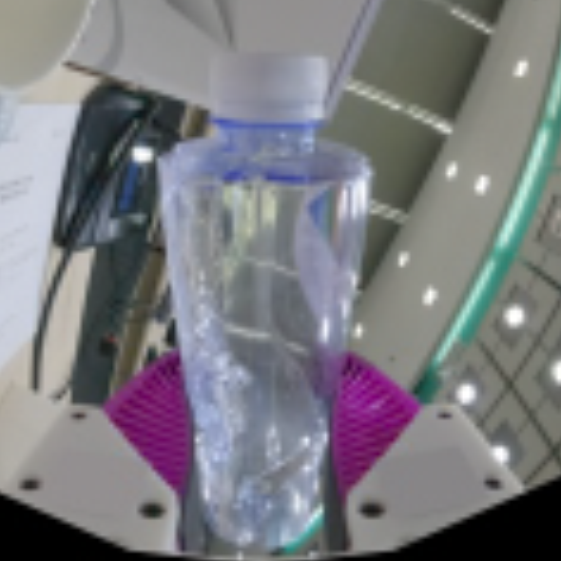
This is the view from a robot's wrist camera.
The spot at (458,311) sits 345 centimetres from the camera.
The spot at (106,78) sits 39 centimetres from the camera.
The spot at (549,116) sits 270 centimetres from the camera.
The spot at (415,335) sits 410 centimetres from the camera.
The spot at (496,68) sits 368 centimetres from the camera.
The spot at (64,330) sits 59 centimetres from the camera.
